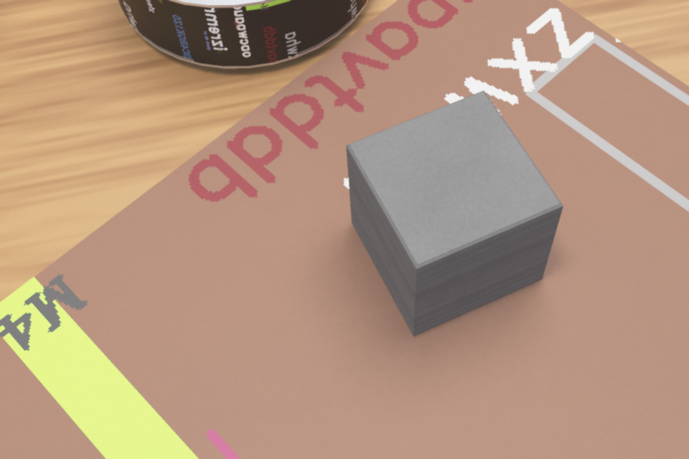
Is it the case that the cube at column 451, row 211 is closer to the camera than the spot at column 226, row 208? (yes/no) yes
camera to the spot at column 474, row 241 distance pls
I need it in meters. 0.218 meters
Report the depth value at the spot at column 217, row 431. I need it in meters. 0.237 meters
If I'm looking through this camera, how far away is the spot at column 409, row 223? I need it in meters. 0.221 meters
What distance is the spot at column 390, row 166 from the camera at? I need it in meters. 0.229 meters
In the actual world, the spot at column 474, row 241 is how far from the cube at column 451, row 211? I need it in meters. 0.009 meters
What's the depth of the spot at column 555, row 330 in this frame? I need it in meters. 0.247 meters
